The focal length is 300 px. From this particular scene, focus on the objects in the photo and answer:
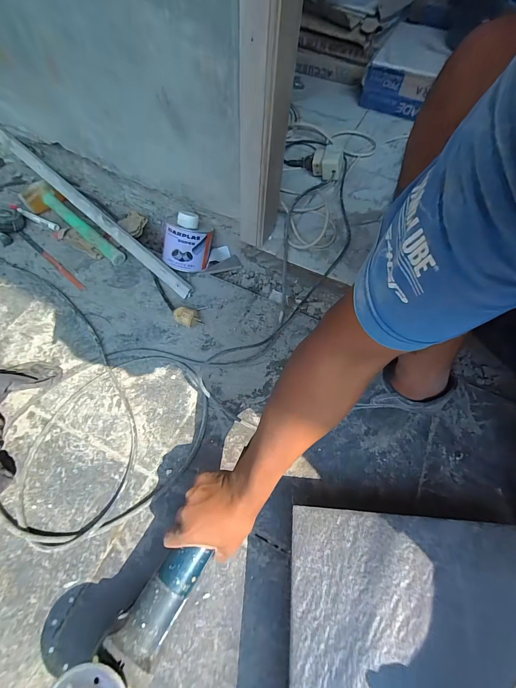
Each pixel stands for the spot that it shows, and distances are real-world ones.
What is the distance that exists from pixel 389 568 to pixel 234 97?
667mm

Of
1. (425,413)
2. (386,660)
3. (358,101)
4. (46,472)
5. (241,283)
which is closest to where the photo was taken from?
(386,660)

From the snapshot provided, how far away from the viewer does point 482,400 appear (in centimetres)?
56.7

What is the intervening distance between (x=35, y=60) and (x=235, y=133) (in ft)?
1.334

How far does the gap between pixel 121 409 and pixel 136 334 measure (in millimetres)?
152

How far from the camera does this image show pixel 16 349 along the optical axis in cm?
57.6

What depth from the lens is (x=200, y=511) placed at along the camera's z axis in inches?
14.25

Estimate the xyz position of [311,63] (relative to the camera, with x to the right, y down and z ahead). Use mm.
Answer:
(186, -983, 1046)

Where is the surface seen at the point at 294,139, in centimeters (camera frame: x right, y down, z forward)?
(10.4, -58.3, 85.1)

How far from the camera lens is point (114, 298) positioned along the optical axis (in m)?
0.635

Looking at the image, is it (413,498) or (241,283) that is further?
(241,283)

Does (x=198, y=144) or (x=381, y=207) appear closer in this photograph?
(x=198, y=144)

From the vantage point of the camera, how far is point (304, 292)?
666 millimetres

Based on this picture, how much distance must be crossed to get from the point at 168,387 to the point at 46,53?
611 millimetres

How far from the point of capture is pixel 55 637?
1.274ft

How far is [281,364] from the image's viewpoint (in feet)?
1.888

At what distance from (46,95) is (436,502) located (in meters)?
1.024

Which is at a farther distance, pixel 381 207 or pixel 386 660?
pixel 381 207

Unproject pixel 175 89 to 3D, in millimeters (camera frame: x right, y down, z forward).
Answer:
(-126, -388, 455)

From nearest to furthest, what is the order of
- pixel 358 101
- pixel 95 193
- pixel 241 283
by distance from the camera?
1. pixel 241 283
2. pixel 95 193
3. pixel 358 101

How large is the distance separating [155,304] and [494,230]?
588 mm

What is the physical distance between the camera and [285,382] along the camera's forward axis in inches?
12.42

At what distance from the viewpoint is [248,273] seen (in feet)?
2.288
